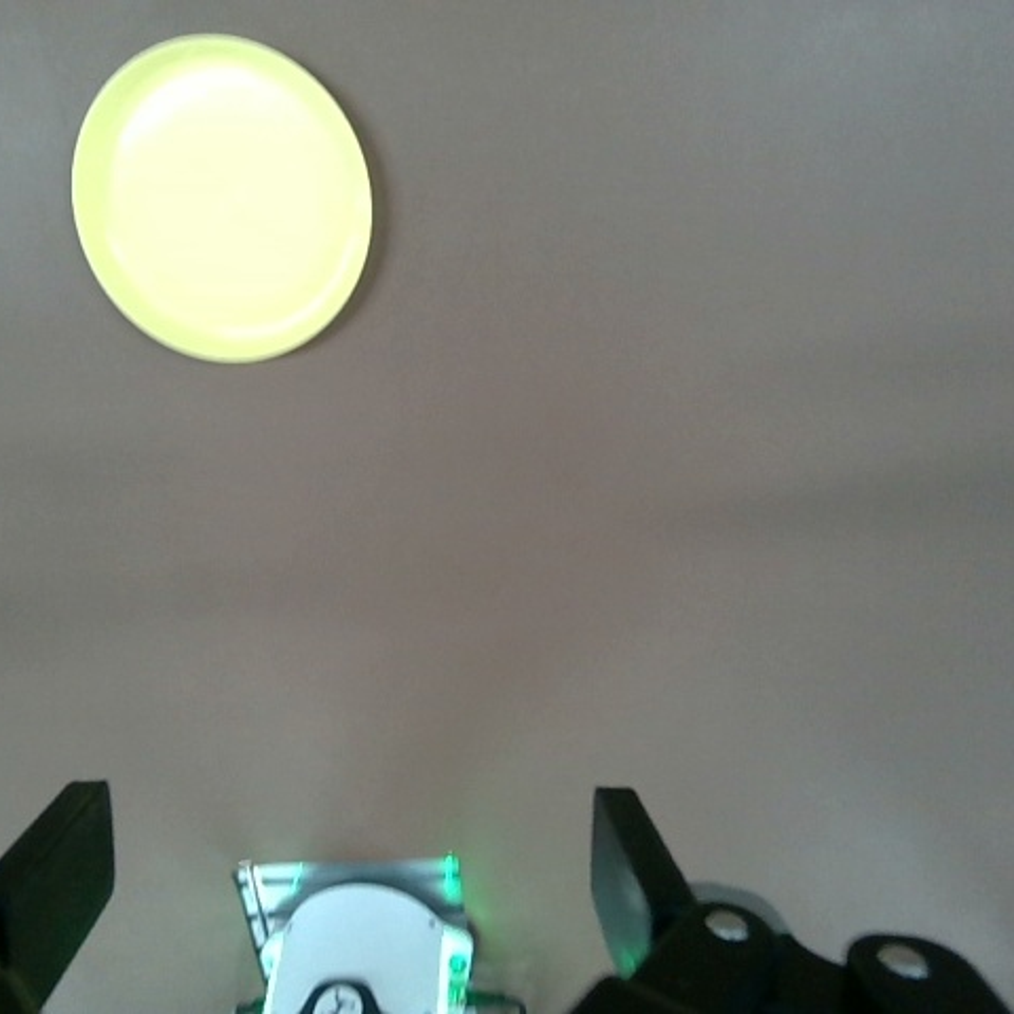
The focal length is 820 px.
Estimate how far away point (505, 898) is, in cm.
70.5
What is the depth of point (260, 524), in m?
0.590
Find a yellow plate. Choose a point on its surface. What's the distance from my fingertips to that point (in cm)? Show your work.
Where the fingertips would meet: pixel (361, 807), depth ≈ 16.4 cm
Yellow plate: pixel (220, 170), depth ≈ 50.0 cm
Ahead = object depth - fingertip depth = 50.0 - 16.4 = 33.6 cm
Right of the fingertips ≈ -10.9 cm
Down from the fingertips ≈ -26.9 cm
Distance = sqrt(ahead^2 + right^2 + down^2) = sqrt(33.6^2 + (-10.9)^2 + (-26.9)^2) = 44.4 cm
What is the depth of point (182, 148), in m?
0.497
